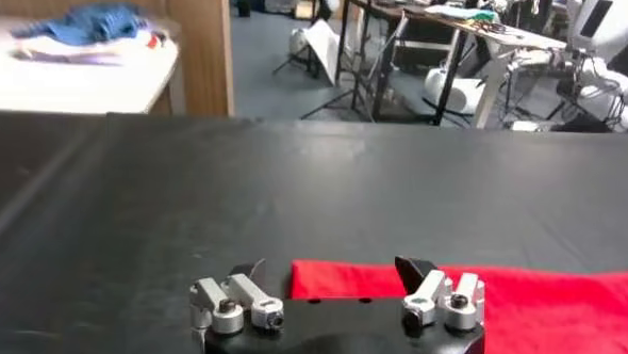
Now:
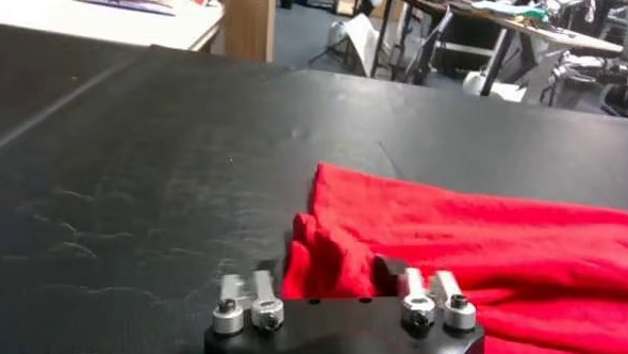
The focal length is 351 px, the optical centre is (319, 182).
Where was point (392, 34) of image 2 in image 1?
[352, 37]
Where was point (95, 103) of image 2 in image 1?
[52, 202]
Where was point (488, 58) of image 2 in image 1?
[446, 53]
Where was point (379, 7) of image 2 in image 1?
[337, 12]
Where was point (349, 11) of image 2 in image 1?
[308, 14]
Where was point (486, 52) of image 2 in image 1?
[444, 47]
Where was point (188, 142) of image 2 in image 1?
[154, 237]
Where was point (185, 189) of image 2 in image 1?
[155, 300]
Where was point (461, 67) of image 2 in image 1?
[422, 63]
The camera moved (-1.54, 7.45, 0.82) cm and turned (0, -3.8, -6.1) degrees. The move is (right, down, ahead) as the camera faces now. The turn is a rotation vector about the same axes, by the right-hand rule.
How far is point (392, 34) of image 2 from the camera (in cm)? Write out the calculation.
In image 1: (352, 37)
Lens distortion: small
Corrected for the turn = (352, 37) rotated by (0, 3.8, 6.1) degrees = (391, 41)
Shift in y = 41 - 34 = 7 px, too small to triangulate
Depth by eye ≈ 350.6 cm
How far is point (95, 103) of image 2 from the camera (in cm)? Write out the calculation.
In image 1: (52, 202)
Lens distortion: small
Corrected for the turn = (52, 202) rotated by (0, 3.8, 6.1) degrees = (86, 175)
Shift in y = 175 - 103 = 72 px
Pixels from centre = 175 - 182 = -7 px
Depth = (focal length * move down - pixels from centre * move ahead) / shift = (351 * 7.45 - (-7) * 0.82) / 72 = (2614.95 - (-5.74)) / 72 = 2620.69 / 72 = 36.4 cm
